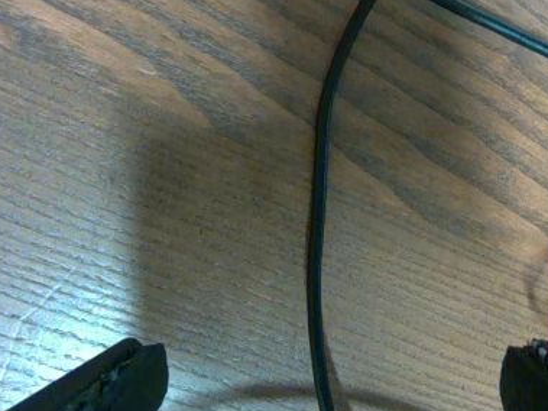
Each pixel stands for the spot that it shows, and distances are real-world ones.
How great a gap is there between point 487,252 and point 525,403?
3.42 inches

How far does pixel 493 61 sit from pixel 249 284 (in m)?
0.121

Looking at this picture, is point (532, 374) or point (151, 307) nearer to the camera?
point (532, 374)

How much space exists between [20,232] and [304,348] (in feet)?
0.305

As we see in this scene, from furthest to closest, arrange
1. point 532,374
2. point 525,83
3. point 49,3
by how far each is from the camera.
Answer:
point 525,83 → point 49,3 → point 532,374

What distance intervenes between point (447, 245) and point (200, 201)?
0.088 meters

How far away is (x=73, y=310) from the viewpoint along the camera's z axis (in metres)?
0.149

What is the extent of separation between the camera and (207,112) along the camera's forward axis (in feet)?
0.503

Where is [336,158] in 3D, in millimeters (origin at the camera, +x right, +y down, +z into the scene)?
(22, -16, 159)

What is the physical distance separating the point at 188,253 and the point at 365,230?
0.059m

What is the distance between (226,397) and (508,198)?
12.2 cm

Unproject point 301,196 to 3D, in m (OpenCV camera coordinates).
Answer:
(0.010, -0.003, 0.157)

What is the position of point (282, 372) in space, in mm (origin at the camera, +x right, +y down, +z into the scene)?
(3, 55, 157)

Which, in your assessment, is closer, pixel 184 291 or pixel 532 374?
pixel 532 374

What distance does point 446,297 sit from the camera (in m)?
0.164

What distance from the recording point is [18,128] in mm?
146

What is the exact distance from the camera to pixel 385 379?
0.162m

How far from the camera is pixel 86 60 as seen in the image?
14.8 centimetres

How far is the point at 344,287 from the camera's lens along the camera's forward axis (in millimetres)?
160

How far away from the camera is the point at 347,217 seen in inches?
6.27

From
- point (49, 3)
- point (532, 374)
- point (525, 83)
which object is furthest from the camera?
point (525, 83)

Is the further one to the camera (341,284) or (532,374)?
(341,284)

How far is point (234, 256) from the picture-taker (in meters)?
0.155
